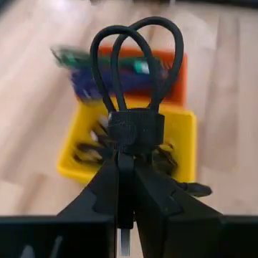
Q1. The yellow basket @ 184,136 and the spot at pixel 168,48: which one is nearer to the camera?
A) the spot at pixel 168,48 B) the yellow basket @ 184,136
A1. B

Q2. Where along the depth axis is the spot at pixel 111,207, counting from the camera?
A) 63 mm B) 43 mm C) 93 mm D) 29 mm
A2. A

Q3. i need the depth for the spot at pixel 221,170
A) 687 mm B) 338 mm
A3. B

